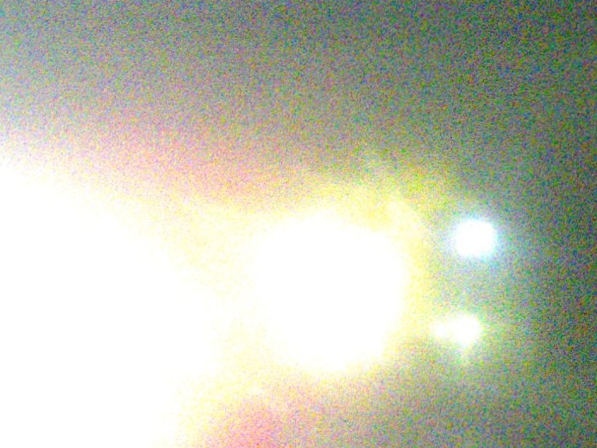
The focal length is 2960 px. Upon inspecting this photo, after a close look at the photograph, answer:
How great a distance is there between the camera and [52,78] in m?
62.8

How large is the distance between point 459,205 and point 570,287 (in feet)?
8.67

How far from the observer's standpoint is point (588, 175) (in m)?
57.4

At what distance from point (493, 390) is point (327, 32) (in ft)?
24.9

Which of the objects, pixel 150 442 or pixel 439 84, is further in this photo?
pixel 439 84

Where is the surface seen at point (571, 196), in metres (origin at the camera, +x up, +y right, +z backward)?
(0.53, 5.25, -57.37)

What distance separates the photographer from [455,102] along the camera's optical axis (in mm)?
57450

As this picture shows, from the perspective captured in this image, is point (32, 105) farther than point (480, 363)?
Yes

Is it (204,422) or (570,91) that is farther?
(570,91)

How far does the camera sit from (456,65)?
57.5 meters

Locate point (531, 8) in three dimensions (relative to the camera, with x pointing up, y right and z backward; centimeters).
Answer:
(411, 447, -5724)

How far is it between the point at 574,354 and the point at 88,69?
1257 cm

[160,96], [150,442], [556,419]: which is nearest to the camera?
[150,442]

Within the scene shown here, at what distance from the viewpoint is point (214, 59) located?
2397 inches

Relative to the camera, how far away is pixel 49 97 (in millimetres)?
62983

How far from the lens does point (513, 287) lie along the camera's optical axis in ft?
188

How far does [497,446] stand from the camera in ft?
188

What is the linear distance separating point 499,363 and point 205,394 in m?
31.0

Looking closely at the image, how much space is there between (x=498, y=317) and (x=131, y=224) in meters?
31.1

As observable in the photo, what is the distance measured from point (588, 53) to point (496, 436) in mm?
7520

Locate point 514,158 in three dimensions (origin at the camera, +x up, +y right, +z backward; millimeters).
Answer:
(1263, 4167, -57476)

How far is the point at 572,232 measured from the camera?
57393 millimetres

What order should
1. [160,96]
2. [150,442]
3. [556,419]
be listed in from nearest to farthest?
[150,442] → [556,419] → [160,96]
